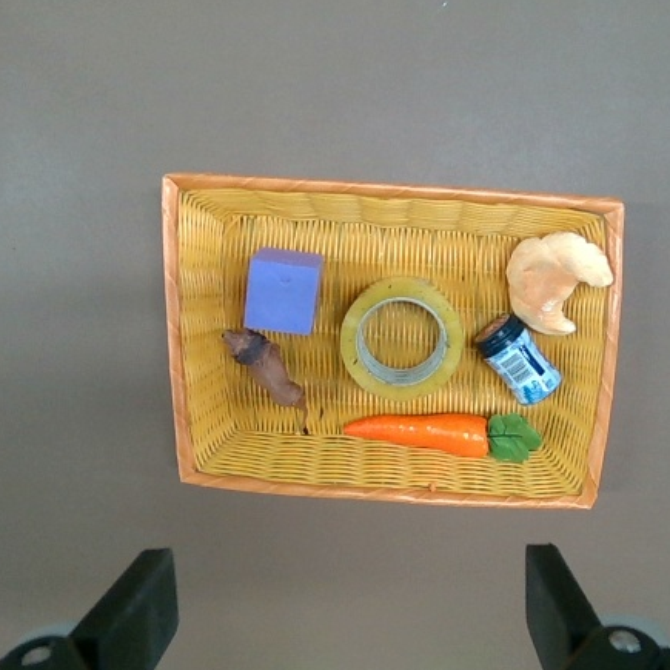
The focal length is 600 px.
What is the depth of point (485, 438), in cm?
57.1
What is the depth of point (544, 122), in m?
0.55
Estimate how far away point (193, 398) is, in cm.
54.1
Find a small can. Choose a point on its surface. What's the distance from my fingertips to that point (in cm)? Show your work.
Where the fingertips would meet: pixel (352, 555), depth ~ 16.4 cm
Small can: pixel (519, 361), depth ~ 54.6 cm
Forward = object depth - fingertip depth = 54.6 - 16.4 = 38.2 cm
Right of the fingertips ~ 12.8 cm
Down from the fingertips ~ -3.9 cm
Straight-line distance = sqrt(forward**2 + right**2 + down**2) = sqrt(38.2**2 + 12.8**2 + (-3.9)**2) = 40.5 cm
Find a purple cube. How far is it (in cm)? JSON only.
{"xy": [282, 290], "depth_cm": 52.1}
